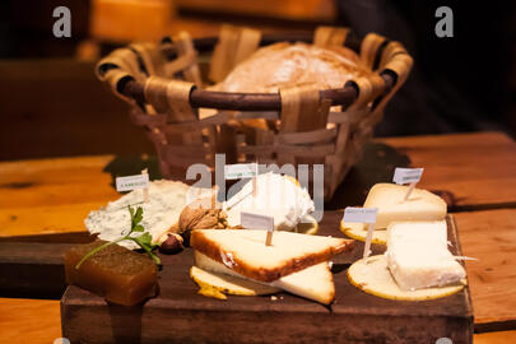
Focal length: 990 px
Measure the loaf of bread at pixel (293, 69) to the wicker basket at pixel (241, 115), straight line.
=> 10.1 cm
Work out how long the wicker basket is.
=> 25.6 cm
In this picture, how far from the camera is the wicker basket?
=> 86.1 cm
